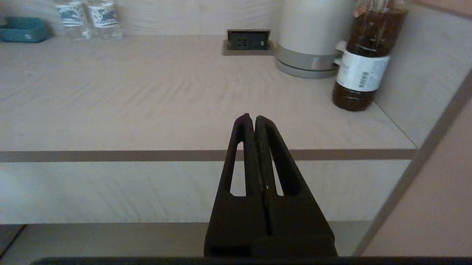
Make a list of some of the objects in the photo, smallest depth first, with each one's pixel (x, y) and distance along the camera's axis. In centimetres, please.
- dark brown bottle: [376, 28], 29.7 cm
- black power outlet box: [238, 39], 60.3 cm
- clear plastic water bottle: [103, 13], 61.4 cm
- clear plastic water bottle: [72, 13], 62.1 cm
- teal plastic tray: [28, 29], 62.6 cm

